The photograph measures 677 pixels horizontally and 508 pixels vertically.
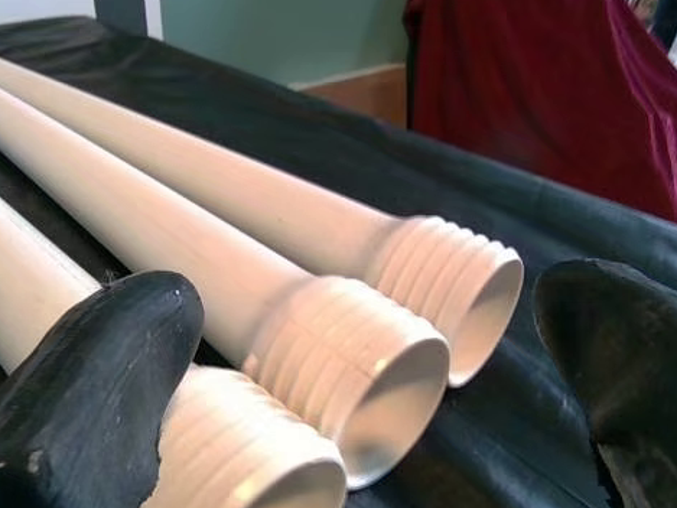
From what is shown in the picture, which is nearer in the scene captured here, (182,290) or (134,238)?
(182,290)

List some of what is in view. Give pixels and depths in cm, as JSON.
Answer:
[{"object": "loose legs", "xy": [337, 360], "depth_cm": 13.1}]

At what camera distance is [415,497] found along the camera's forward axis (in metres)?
0.147

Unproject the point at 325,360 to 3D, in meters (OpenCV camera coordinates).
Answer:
(-0.003, 0.024, 0.132)

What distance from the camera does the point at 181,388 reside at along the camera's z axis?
10.6cm

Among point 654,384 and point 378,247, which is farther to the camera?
point 378,247

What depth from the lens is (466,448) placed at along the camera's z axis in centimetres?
16.1

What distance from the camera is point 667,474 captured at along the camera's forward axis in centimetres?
7.0

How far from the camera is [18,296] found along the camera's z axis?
0.523 feet

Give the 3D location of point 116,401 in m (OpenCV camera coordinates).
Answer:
(-0.026, 0.017, 0.067)

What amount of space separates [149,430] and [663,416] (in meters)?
0.064

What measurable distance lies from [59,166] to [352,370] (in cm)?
18.3

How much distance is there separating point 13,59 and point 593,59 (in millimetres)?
739

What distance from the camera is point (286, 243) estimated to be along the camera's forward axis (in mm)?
205

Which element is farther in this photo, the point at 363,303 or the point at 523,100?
the point at 523,100

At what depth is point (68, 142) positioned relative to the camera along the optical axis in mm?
261

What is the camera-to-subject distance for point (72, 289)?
16.0 centimetres
